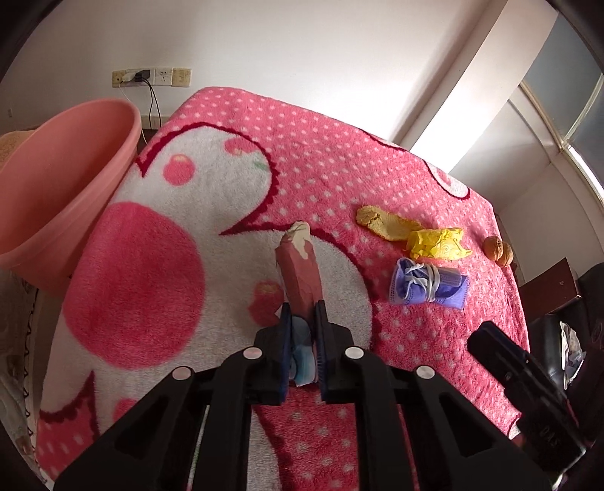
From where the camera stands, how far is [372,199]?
0.226m

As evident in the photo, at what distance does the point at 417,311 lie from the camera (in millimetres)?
174

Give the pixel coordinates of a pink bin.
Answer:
[63, 181]

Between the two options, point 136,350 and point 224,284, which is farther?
point 224,284

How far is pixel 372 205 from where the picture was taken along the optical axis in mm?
221

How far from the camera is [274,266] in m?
0.156

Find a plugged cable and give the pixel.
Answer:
(147, 77)

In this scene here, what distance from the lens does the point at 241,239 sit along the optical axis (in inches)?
6.23

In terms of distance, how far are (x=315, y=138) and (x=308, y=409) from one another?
0.861 feet

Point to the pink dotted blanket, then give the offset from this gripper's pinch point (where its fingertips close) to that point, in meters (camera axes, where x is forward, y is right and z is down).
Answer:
(321,159), offset (0.103, 0.020, -0.129)

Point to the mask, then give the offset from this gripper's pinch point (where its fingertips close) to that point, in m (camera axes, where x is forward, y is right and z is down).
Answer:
(430, 284), offset (0.028, 0.099, -0.007)

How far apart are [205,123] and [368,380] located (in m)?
0.247

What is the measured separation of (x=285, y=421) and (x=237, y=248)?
0.115 meters

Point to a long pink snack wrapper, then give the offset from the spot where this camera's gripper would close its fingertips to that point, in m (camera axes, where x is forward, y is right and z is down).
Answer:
(298, 270), offset (-0.010, -0.002, -0.023)

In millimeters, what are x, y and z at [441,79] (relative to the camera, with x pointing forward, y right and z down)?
(640, 575, -701)

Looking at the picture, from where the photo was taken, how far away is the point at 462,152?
0.829 metres

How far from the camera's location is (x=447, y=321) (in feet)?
0.588

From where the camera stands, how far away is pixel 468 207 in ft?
0.987

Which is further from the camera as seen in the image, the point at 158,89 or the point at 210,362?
the point at 158,89

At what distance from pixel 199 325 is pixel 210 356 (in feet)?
0.064

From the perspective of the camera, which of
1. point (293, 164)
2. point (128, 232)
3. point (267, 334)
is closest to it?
point (267, 334)

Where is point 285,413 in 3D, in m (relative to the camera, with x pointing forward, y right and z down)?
(0.107, -0.010, 0.093)
